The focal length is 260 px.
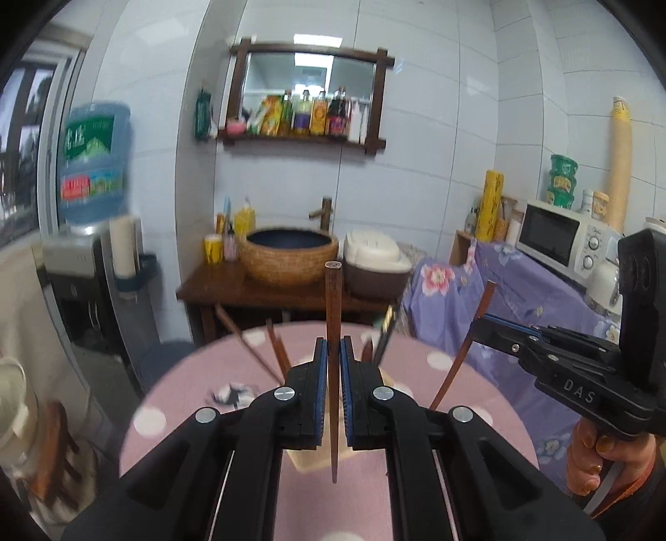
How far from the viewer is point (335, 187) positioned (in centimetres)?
114.5

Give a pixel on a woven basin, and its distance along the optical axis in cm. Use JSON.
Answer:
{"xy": [289, 256], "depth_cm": 80.4}

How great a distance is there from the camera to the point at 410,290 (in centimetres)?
91.1

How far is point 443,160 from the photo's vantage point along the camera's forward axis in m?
1.135

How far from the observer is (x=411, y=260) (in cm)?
103.2

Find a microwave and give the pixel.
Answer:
[557, 239]

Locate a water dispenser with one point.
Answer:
(90,250)

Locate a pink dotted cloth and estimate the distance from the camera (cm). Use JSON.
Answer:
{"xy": [200, 375], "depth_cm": 45.9}

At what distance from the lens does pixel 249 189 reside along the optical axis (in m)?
1.097

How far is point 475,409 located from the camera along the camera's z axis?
1.430 ft

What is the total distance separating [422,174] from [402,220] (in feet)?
0.864

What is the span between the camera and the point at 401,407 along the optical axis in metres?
0.070

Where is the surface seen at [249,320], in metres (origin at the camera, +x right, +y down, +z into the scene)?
(-0.356, 0.174, 1.035)

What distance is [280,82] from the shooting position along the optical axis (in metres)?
0.910

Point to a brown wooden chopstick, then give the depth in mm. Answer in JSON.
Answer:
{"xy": [333, 308], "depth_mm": 114}

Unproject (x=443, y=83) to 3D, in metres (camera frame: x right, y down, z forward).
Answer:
(0.571, -1.028, 0.952)

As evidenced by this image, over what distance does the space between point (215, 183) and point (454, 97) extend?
130.6 centimetres

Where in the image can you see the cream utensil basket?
[389,381]

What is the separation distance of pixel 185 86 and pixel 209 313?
81.3 cm

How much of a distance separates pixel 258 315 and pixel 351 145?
0.842m

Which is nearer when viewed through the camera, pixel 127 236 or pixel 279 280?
pixel 127 236

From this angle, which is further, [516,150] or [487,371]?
[516,150]

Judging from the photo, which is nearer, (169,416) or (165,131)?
(169,416)
